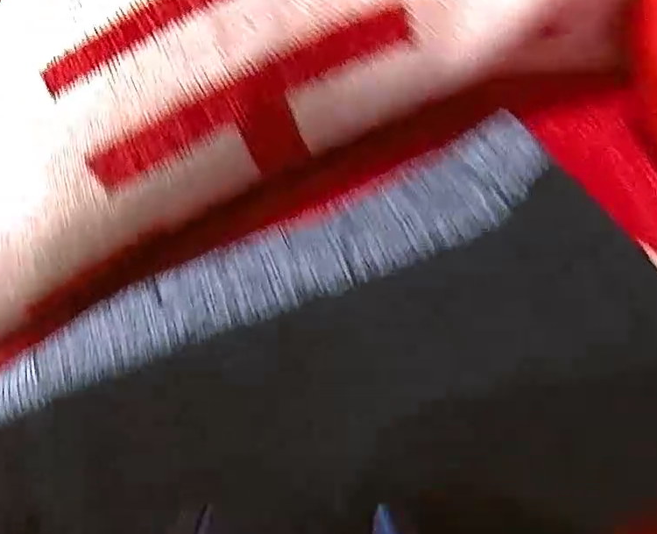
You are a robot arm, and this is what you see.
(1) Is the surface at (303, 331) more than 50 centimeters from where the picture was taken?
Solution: no
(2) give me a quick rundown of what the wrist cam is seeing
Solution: Close-up, slightly blurry view of a pale fabric-looking surface with bold red markings and red areas along its edge. A grey fringe-like strip runs diagonally below it, and the lower part of the frame is a dark, nearly black surface. A couple of small pointed tips poke in at the bottom edge.
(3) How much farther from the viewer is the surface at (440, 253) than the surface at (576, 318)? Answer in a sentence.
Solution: The gap is 2.8 centimeters.
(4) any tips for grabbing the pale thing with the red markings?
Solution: It looks like soft fabric, so pinch a fold gently and lift slowly.
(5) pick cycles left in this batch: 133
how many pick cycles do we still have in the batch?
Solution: 133 pick cycles
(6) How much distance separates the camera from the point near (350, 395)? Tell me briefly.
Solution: 17.3 centimeters.
